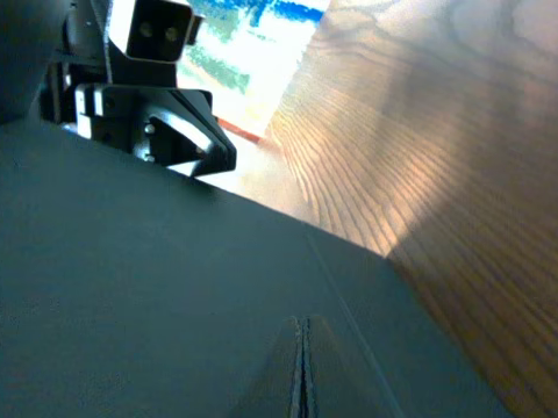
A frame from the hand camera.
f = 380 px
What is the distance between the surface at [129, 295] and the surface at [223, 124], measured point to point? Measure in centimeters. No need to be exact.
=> 83
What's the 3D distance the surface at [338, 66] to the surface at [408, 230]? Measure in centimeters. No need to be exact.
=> 38
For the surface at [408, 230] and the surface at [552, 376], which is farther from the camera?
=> surface at [408, 230]
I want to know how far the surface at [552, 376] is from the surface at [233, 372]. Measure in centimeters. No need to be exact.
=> 14
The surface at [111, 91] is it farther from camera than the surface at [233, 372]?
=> yes
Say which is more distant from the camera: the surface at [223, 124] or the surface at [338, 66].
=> surface at [223, 124]
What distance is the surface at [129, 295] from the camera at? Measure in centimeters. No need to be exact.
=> 13
